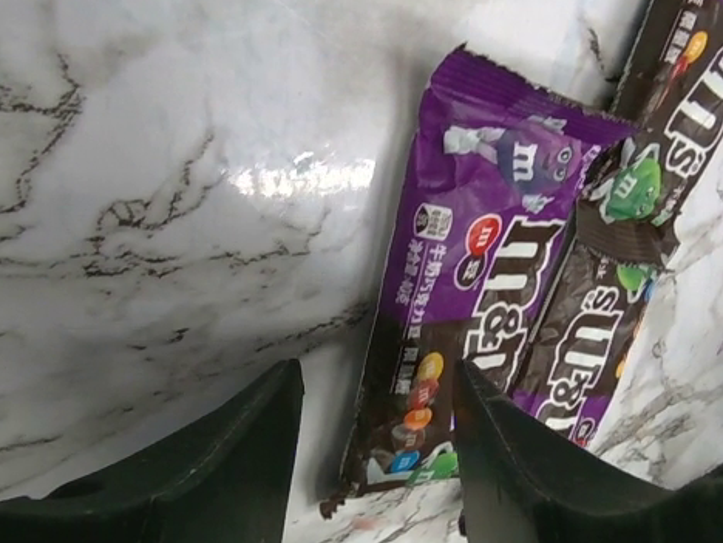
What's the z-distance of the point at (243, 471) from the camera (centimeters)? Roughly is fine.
9 cm
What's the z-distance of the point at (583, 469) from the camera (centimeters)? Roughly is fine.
8 cm
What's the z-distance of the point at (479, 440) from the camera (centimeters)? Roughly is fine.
9 cm
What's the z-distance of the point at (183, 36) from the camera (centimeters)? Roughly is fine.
11 cm
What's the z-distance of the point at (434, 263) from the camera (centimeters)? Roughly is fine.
14 cm
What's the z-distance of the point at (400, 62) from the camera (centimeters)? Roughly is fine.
13 cm
